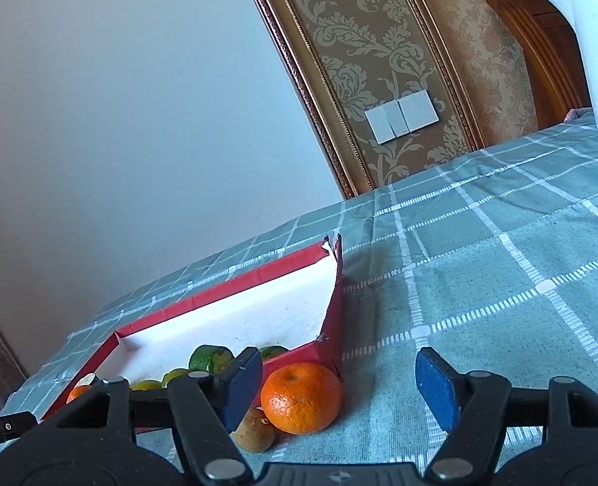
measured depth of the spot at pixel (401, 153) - 35.3 inches.
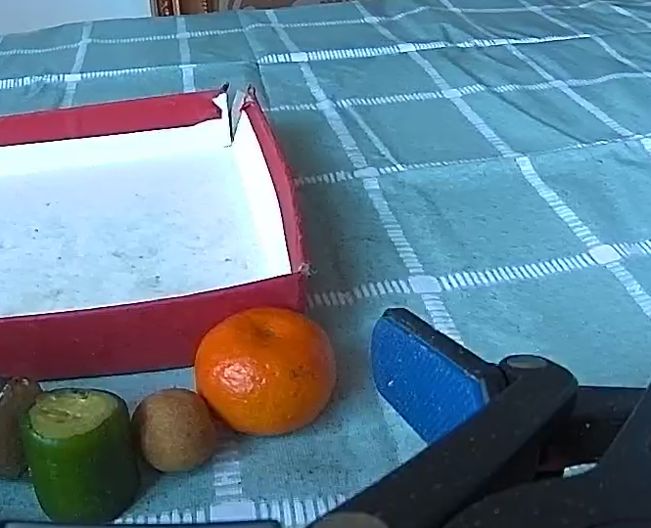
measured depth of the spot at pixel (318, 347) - 8.9 inches.
